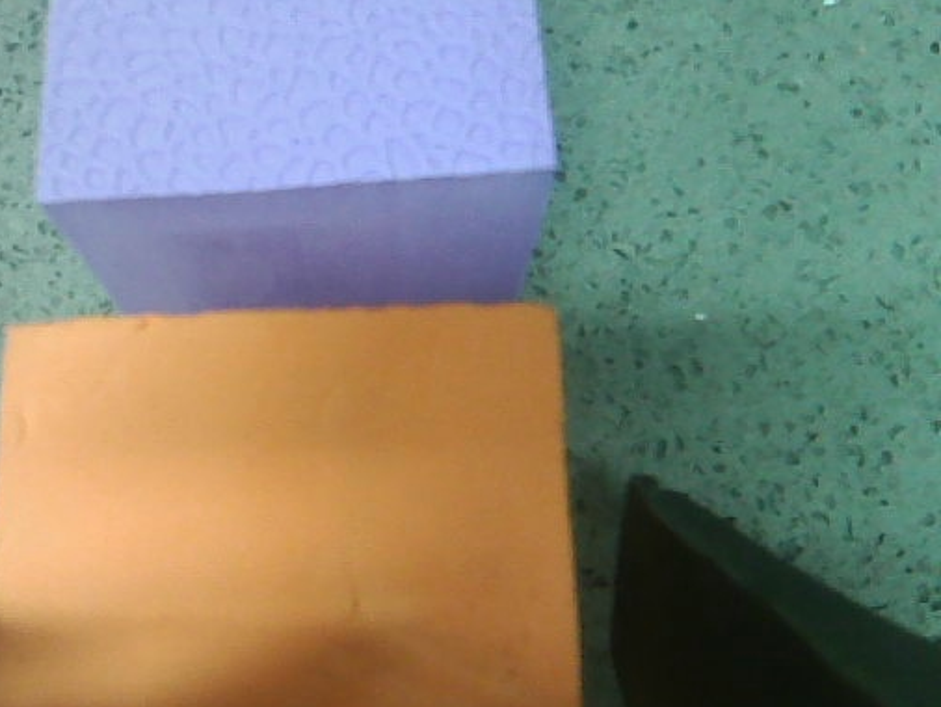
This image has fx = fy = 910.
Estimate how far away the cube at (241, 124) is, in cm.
10.7
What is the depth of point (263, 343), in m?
0.099
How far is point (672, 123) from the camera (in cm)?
17.2
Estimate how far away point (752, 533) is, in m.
0.145
